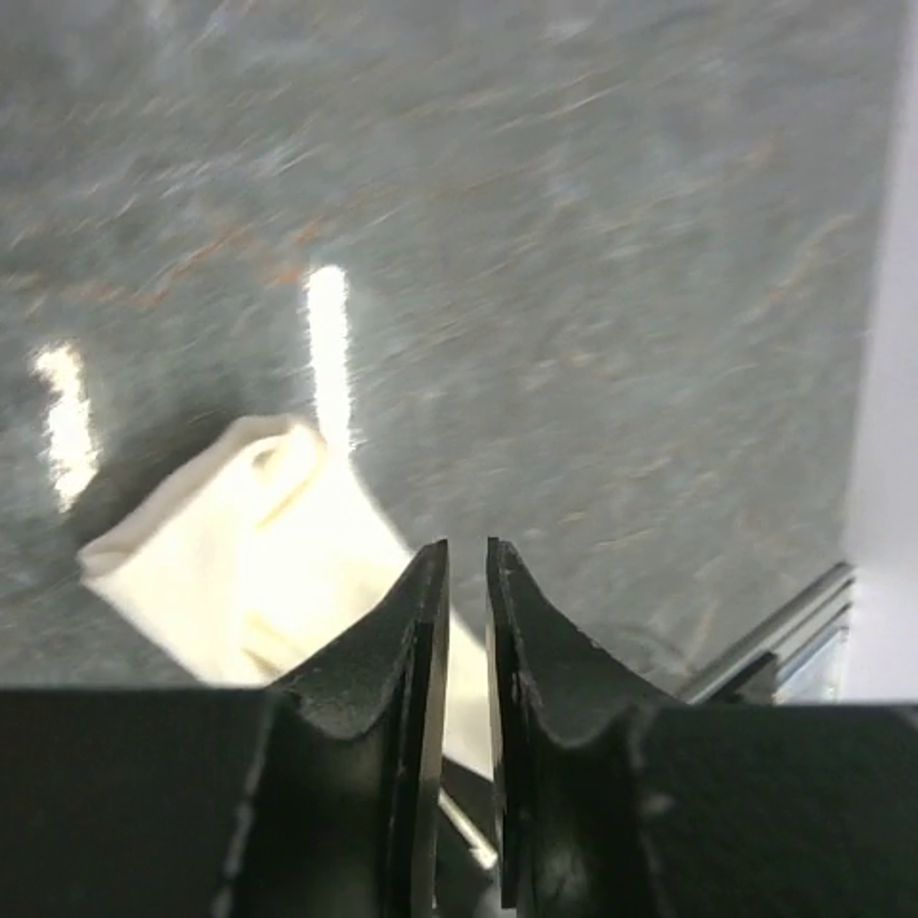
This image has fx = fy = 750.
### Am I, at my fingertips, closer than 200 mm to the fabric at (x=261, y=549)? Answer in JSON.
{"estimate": true}

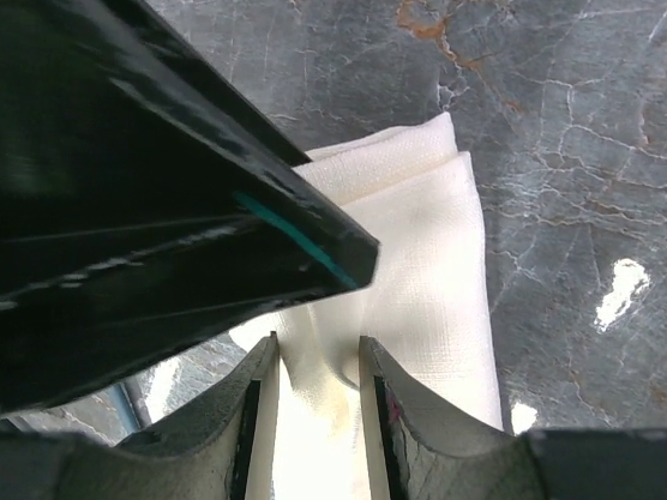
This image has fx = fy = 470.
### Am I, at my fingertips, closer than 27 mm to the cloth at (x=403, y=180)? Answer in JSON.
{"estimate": false}

